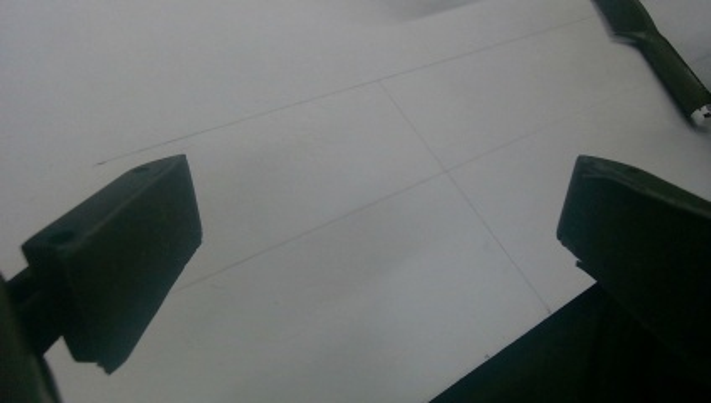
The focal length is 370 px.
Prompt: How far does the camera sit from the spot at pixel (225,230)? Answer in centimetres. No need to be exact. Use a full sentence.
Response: From where the picture was taken, the spot at pixel (225,230) is about 21 centimetres away.

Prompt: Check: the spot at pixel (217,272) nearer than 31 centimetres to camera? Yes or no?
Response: Yes.

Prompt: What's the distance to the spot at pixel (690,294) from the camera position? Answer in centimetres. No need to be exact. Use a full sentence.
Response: The range from the camera to the spot at pixel (690,294) is 6 centimetres.

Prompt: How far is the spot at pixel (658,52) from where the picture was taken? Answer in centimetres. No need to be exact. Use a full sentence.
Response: From the lens, the spot at pixel (658,52) is about 34 centimetres away.

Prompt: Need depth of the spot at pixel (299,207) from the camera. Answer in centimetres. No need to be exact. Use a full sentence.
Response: The estimated depth of the spot at pixel (299,207) from the camera is 22 centimetres.

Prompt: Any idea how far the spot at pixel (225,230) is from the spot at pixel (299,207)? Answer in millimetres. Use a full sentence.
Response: The Euclidean distance from the spot at pixel (225,230) to the spot at pixel (299,207) measures 44 millimetres.

